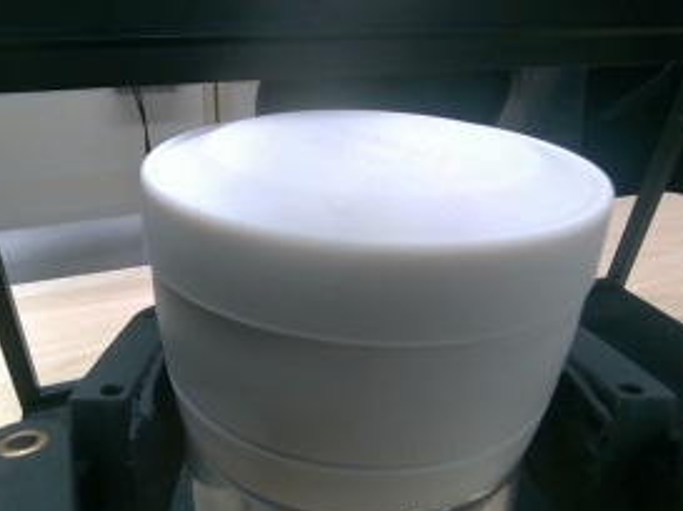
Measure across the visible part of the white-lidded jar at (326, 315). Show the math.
Real span ~ 5.3 cm
Edge pixels: (158, 315), (576, 315)
Span in the image = 576 - 158 = 418 px
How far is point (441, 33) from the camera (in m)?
0.26
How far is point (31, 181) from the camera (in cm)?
154.5
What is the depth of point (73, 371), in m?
0.38
